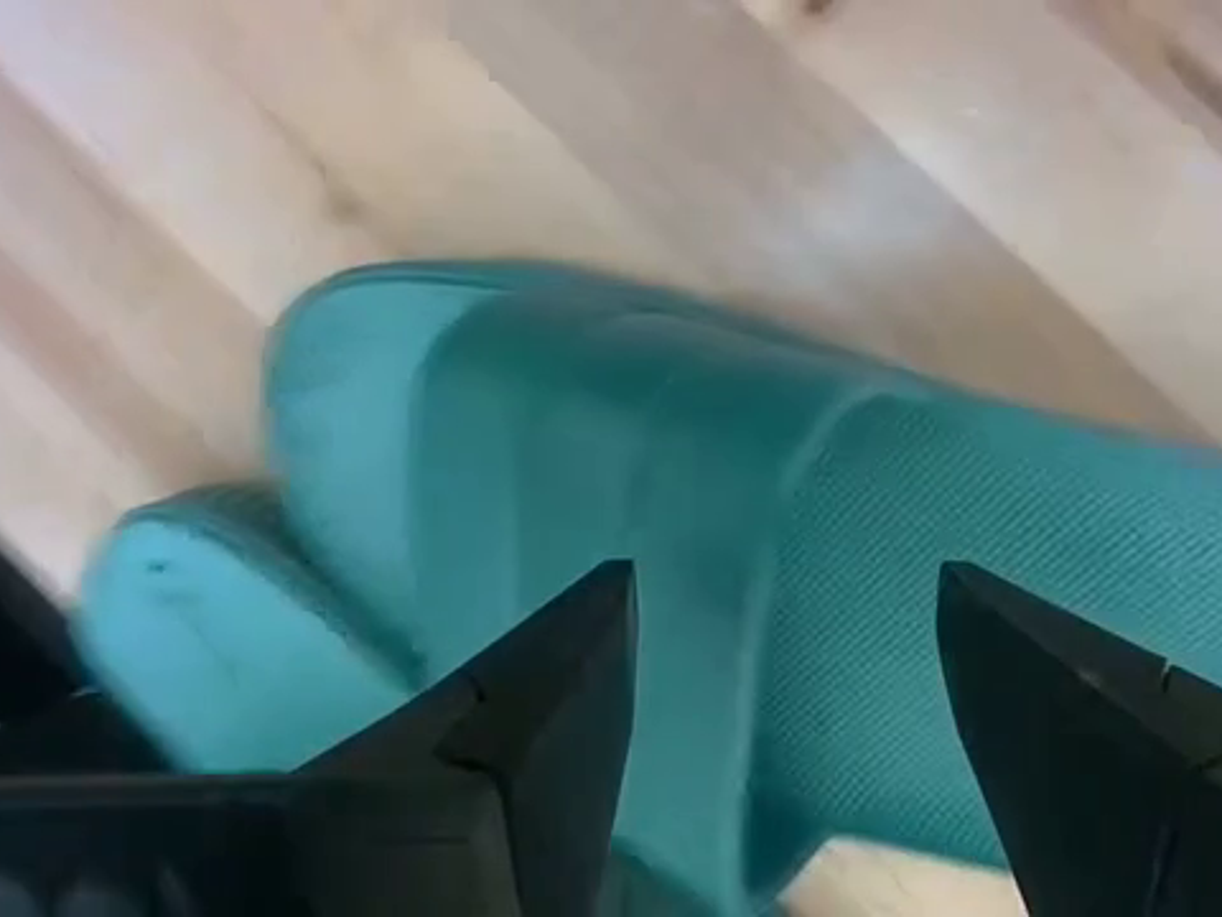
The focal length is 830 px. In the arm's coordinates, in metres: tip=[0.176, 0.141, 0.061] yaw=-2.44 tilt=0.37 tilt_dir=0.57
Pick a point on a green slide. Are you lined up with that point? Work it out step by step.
Green slide: pixel (538, 419)
Spot straight below the gripper: (866, 502)
Offset right in the image ~ -0.057 m
Offset up in the image ~ 0.012 m
Image right, in the arm's axes = (cos(yaw), sin(yaw)) = (cos(-2.44), sin(-2.44)) = (-0.764, -0.645)
Image up, in the arm's axes = (-sin(yaw), cos(yaw)) = (0.645, -0.764)
Move = offset right * image right + offset up * image up = -0.057 * (-0.764, -0.645) + 0.012 * (0.645, -0.764) = (0.051, 0.028) m
New position = tip + move = (0.176, 0.141) + (0.051, 0.028) = (0.227, 0.169) m
Length of the move = sqrt(0.051**2 + 0.028**2) = 0.058 m
Lined up (within 0.02 m)? 0.058 >= 0.02, so no
